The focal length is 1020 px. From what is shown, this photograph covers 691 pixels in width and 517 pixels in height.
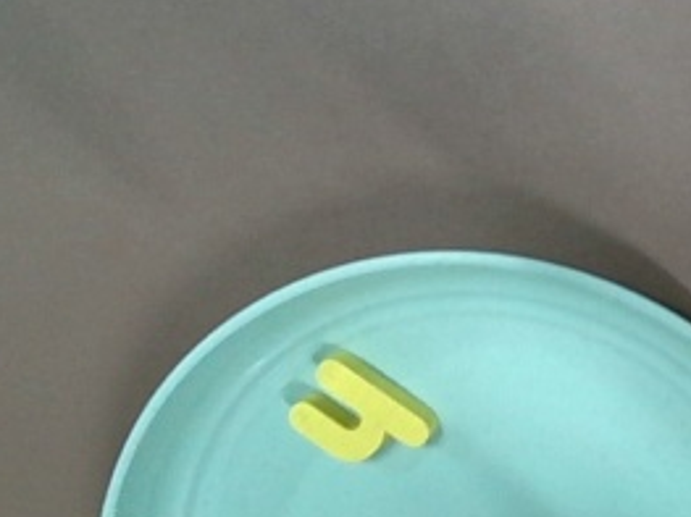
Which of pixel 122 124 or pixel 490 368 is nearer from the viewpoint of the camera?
pixel 490 368

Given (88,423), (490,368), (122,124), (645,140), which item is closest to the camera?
(645,140)

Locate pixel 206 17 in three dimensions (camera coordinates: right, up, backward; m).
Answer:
(-0.035, 0.064, -0.275)

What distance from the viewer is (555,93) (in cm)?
24.9

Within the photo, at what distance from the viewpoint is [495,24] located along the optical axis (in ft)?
0.82

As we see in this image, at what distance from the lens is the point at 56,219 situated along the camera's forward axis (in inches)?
11.86

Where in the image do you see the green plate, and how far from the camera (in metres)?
(232, 400), 0.283 metres

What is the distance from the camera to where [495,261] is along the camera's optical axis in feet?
0.77

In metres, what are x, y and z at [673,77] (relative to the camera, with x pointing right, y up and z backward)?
(0.080, 0.044, -0.238)

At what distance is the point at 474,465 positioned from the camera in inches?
10.68

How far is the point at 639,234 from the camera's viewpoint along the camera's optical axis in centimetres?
24.9

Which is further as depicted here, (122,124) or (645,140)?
(122,124)

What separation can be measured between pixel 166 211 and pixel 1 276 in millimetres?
55

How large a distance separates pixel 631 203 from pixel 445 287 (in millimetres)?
51

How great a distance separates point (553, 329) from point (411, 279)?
0.125ft

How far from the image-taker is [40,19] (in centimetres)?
29.0

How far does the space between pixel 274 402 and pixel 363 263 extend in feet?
0.19

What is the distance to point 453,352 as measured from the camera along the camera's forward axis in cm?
26.6
